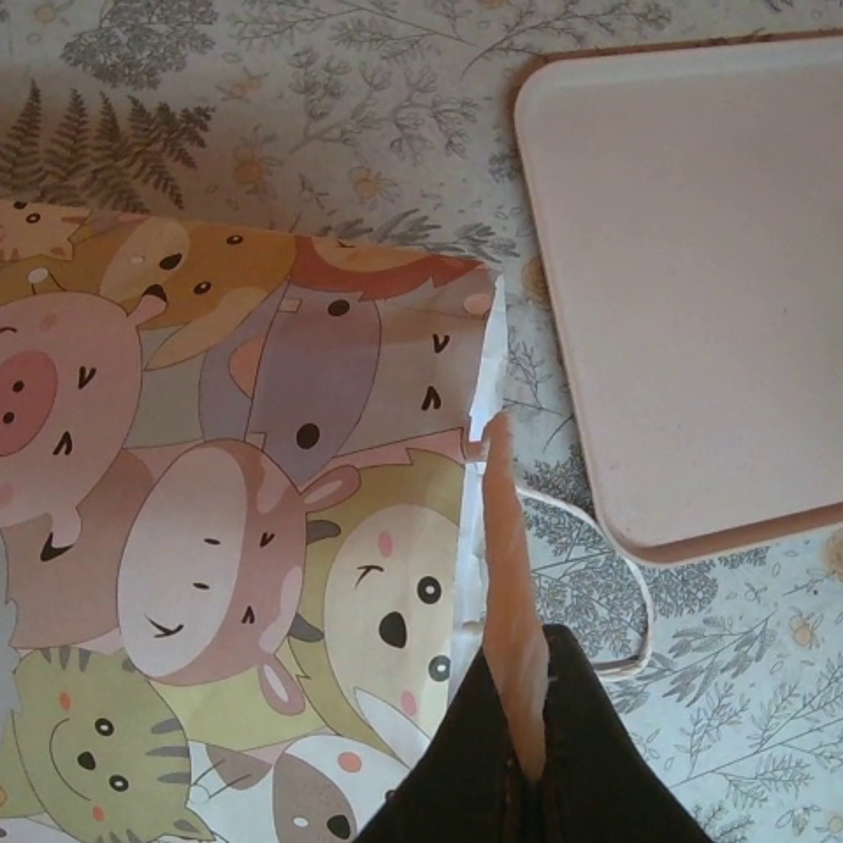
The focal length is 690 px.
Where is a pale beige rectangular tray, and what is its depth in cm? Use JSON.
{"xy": [745, 317], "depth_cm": 37.3}
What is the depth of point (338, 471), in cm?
15.0
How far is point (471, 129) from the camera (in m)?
0.361
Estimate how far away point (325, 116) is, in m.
0.348
